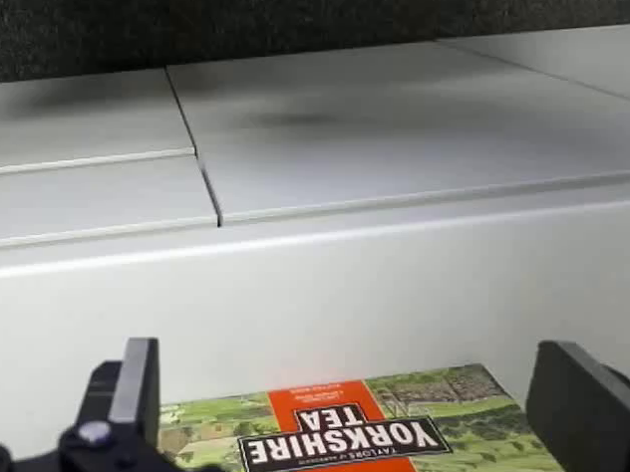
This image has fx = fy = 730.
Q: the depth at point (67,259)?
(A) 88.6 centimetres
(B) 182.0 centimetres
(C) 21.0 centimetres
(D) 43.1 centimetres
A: D
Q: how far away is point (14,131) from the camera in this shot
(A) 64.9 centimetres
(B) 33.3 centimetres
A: A
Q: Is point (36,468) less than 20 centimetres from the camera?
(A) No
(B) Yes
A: B
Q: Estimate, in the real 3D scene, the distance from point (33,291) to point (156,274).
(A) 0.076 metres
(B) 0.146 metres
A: A
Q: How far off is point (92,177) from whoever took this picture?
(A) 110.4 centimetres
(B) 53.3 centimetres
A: B
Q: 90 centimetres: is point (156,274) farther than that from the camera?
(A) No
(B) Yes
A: A
